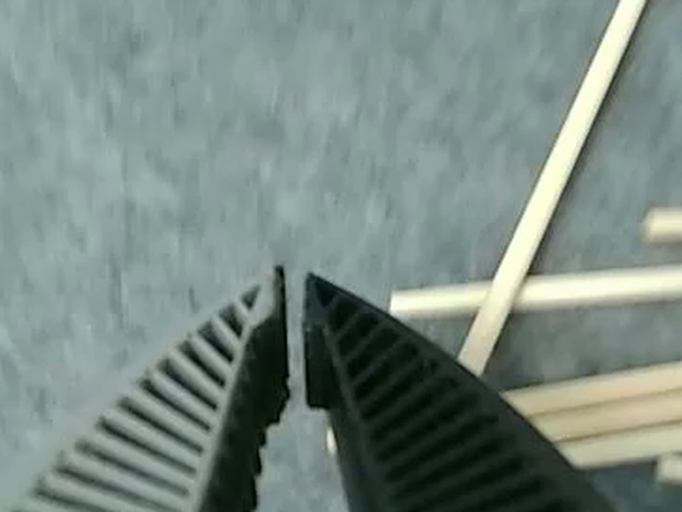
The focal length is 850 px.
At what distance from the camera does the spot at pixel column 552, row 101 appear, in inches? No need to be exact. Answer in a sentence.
The z-distance from the camera to the spot at pixel column 552, row 101 is 7 in.

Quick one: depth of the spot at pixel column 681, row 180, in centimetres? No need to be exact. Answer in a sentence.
The spot at pixel column 681, row 180 appears at a camera distance of 18 cm.

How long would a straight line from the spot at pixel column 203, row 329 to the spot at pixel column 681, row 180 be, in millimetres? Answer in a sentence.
The actual distance between the spot at pixel column 203, row 329 and the spot at pixel column 681, row 180 is close to 119 mm.

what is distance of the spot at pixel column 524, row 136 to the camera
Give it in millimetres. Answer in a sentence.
The spot at pixel column 524, row 136 appears at a camera distance of 188 mm.

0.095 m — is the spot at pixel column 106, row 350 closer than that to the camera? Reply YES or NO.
NO

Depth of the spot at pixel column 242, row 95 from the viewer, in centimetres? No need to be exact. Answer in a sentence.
The range from the camera to the spot at pixel column 242, row 95 is 19 cm.

